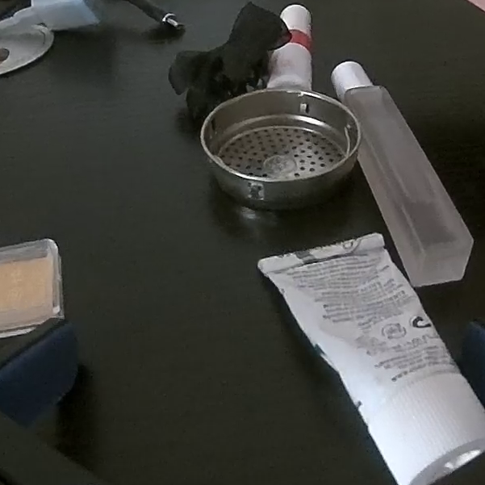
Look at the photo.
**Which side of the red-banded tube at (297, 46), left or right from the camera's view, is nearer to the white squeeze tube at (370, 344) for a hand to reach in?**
Right.

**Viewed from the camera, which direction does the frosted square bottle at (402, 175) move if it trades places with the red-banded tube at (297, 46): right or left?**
Left.

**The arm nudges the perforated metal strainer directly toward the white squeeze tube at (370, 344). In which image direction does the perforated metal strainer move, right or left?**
Right.

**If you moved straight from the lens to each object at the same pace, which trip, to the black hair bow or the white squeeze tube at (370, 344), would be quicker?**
The white squeeze tube.

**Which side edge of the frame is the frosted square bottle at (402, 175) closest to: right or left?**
Right.

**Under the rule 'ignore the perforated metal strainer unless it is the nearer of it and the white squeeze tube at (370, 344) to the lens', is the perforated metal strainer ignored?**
Yes.

